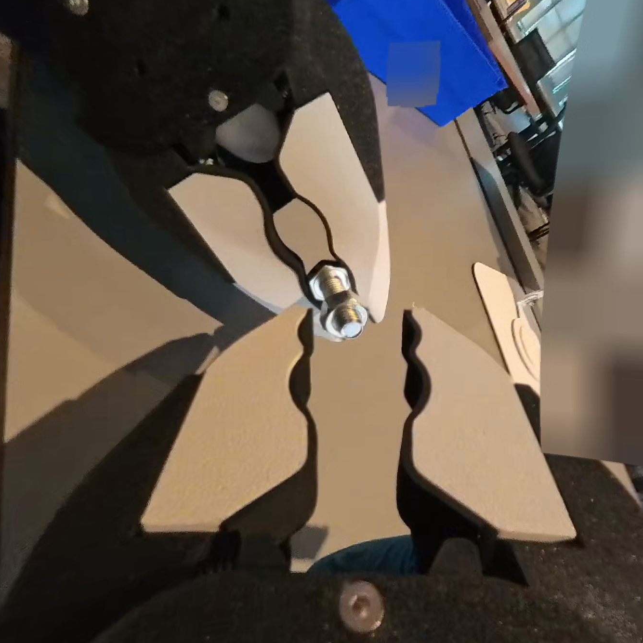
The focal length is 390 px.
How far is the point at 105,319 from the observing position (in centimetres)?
15.9

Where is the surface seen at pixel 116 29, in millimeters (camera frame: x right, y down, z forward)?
(-58, -85, 123)

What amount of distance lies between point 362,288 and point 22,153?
0.14m

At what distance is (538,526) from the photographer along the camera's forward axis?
0.196 feet

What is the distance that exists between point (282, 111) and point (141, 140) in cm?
5.1

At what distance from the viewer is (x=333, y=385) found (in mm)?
224

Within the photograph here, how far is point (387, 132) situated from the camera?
1.460ft

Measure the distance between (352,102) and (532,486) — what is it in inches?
4.99

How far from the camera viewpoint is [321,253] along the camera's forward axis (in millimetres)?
267

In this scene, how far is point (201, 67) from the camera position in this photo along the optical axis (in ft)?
0.41

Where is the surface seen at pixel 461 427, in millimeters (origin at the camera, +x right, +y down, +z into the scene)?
(30, 22, 79)

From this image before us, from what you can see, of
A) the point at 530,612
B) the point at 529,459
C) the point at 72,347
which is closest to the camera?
the point at 530,612

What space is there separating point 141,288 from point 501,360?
36.4 centimetres

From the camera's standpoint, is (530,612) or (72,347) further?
(72,347)

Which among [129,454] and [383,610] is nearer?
[383,610]

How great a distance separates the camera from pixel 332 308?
0.14 m

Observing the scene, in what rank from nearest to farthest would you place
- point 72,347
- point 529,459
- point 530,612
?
point 530,612, point 529,459, point 72,347

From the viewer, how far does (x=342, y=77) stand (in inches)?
5.13

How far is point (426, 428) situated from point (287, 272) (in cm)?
9.7

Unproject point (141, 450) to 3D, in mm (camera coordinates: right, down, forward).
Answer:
(-34, 25, 77)

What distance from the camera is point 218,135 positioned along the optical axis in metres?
0.16

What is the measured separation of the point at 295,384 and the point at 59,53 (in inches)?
4.77
